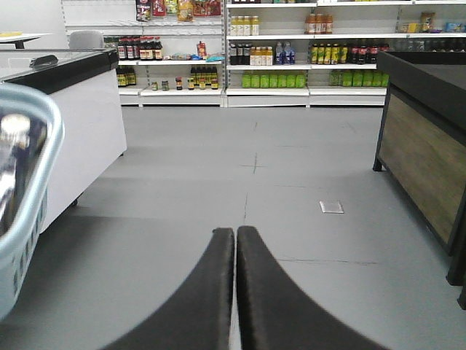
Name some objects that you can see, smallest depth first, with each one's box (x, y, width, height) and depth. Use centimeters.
1. white checkout counter: [0, 50, 127, 181]; 147.8 cm
2. gray chair: [69, 30, 35, 20]; 259.2 cm
3. green bottle: [352, 70, 11, 17]; 398.7 cm
4. green bottle: [342, 70, 11, 17]; 398.8 cm
5. green bottle: [295, 71, 11, 17]; 399.4 cm
6. green bottle: [286, 74, 10, 14]; 400.6 cm
7. green bottle: [278, 74, 9, 14]; 401.6 cm
8. green bottle: [269, 74, 9, 14]; 402.1 cm
9. green bottle: [260, 74, 9, 14]; 402.4 cm
10. white store shelf: [226, 87, 83, 9]; 403.5 cm
11. green bottle: [250, 73, 10, 15]; 405.0 cm

